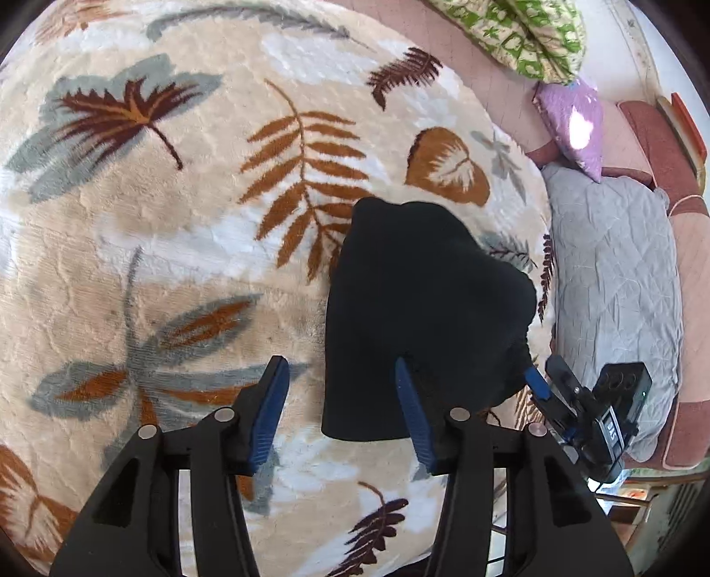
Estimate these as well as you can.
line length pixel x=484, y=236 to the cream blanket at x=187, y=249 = 0.290m
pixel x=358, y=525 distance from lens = 0.154m
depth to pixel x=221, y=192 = 0.142m
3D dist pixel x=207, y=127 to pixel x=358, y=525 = 0.306m
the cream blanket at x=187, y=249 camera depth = 0.127m
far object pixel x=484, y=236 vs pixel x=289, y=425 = Pixel x=484, y=236
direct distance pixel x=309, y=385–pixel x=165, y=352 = 0.085m
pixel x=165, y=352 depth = 0.116m
